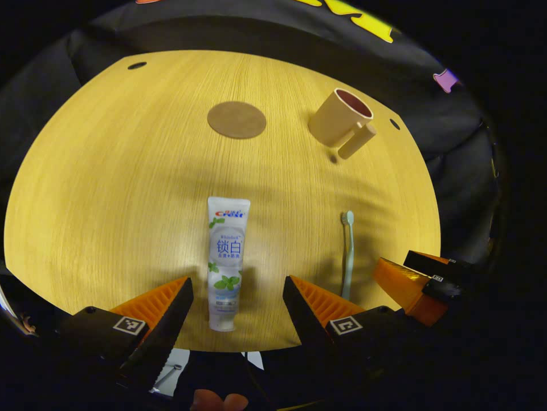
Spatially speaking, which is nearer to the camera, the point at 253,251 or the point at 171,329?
the point at 171,329

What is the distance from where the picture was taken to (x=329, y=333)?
6.9cm

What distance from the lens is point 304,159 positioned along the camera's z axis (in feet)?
0.795

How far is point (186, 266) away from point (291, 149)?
0.690 feet

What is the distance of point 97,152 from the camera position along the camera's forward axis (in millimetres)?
142

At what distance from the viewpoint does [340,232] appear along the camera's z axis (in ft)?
0.760

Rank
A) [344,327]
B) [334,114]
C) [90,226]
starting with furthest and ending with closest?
[334,114]
[90,226]
[344,327]

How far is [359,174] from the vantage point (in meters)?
0.274

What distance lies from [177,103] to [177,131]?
0.223ft

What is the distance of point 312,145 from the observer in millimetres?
257

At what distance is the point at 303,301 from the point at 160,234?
14.9 cm

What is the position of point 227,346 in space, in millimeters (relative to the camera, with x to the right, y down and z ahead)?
(-41, 179, 141)

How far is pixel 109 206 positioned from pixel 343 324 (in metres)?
0.235

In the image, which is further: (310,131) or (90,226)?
(310,131)

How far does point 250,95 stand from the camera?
24.7 cm

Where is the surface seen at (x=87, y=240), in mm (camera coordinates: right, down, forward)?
(-199, 43, 116)

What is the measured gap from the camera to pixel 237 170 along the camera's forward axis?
20.3 cm

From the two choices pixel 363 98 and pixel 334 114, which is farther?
pixel 363 98

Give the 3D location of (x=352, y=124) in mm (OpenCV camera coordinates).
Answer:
(114, -124, 212)

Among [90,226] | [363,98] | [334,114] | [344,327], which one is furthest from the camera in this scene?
[363,98]

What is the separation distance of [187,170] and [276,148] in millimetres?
118

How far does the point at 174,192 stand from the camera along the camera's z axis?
171 mm

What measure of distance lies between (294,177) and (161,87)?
0.277 meters
